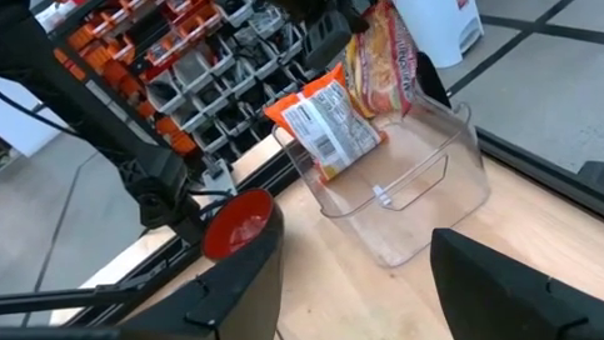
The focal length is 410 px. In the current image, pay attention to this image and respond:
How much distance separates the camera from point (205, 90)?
212.6 centimetres

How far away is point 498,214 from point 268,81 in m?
1.918

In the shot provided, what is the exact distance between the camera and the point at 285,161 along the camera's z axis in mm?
654

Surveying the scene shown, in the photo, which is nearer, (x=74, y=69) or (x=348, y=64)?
(x=348, y=64)

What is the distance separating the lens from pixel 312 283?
1.534 feet

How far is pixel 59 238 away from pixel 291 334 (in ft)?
12.117

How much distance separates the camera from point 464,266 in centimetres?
8.3

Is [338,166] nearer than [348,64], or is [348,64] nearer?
[348,64]

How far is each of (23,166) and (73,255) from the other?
294.4 centimetres

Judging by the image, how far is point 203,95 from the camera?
6.995ft

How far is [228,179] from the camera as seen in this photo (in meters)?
0.705

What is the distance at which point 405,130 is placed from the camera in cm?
56.0

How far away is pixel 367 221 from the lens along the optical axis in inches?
14.25

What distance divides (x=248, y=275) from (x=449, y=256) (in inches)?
1.84

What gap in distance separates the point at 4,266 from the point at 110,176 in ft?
3.757

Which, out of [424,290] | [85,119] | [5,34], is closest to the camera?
[424,290]

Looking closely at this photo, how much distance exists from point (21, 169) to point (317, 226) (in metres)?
5.979

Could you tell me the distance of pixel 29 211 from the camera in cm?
424.0

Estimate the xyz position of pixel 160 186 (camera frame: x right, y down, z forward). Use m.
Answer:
(-0.193, 0.023, 0.558)

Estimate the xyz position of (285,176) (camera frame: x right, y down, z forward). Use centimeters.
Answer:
(-2.5, 1.1, 63.3)

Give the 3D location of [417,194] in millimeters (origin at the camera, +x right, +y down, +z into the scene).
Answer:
(105, 22, 364)

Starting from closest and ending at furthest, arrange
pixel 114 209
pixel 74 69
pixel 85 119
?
1. pixel 85 119
2. pixel 74 69
3. pixel 114 209

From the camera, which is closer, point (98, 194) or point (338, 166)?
point (338, 166)
